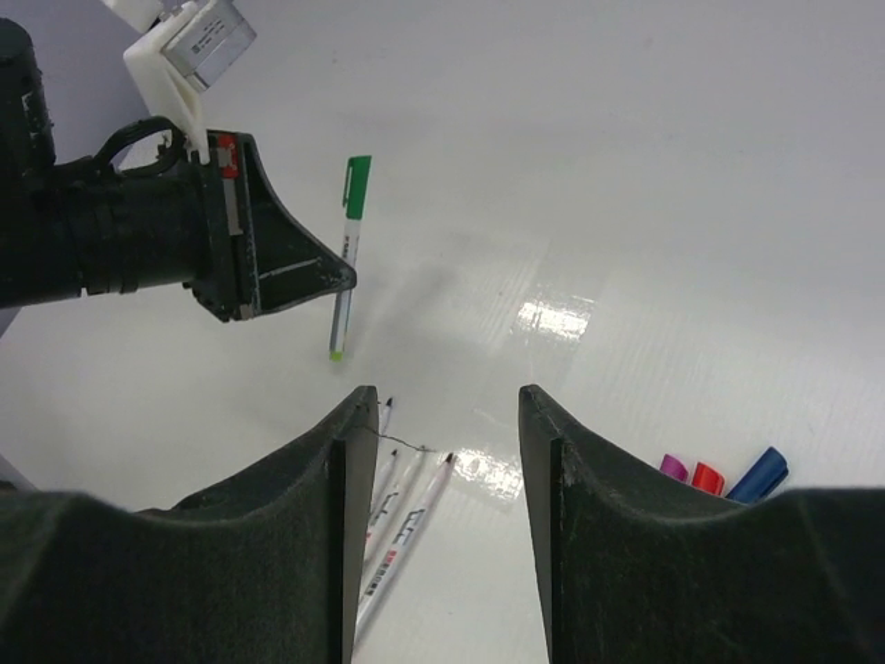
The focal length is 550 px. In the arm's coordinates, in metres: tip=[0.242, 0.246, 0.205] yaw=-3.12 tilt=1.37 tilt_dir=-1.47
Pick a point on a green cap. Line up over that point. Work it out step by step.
Green cap: at (357, 165)
Going straight down, the gripper lands at: (575, 504)
Error right in the image ≈ -0.098 m
Error up in the image ≈ 0.200 m
Image right, in the arm's axes = (cos(yaw), sin(yaw)) = (cos(-3.12), sin(-3.12)) = (-1.000, -0.022)
Image up, in the arm's axes = (-sin(yaw), cos(yaw)) = (0.022, -1.000)
Move = error right × image right + error up × image up = -0.098 × (-1.000, -0.022) + 0.200 × (0.022, -1.000) = (0.102, -0.198) m
Goal = tip + move = (0.242, 0.246) + (0.102, -0.198) = (0.344, 0.048) m
Length of the move = √(0.102² + (-0.198)²) = 0.223 m
Lined up to begin with (within 0.02 m)? 0.223 ≥ 0.02, so no
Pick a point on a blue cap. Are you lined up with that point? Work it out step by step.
Blue cap: at (769, 471)
Going straight down, the gripper lands at: (575, 504)
Error right in the image ≈ 0.100 m
Error up in the image ≈ 0.008 m
Image right, in the arm's axes = (cos(yaw), sin(yaw)) = (cos(-3.12), sin(-3.12)) = (-1.000, -0.022)
Image up, in the arm's axes = (-sin(yaw), cos(yaw)) = (0.022, -1.000)
Move = error right × image right + error up × image up = 0.100 × (-1.000, -0.022) + 0.008 × (0.022, -1.000) = (-0.100, -0.010) m
Goal = tip + move = (0.242, 0.246) + (-0.100, -0.010) = (0.142, 0.236) m
Length of the move = √((-0.100)² + (-0.010)²) = 0.100 m
Lined up (within 0.02 m)? 0.100 ≥ 0.02, so no
